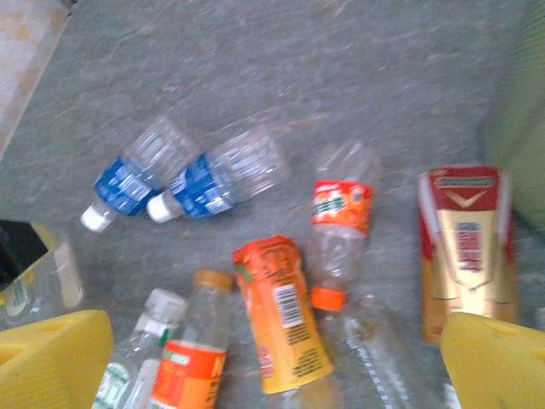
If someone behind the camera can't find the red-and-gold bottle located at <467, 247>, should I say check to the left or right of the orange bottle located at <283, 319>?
right
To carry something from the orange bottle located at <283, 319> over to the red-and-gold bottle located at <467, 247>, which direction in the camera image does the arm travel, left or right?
right
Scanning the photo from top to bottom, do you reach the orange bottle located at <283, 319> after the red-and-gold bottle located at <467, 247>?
yes
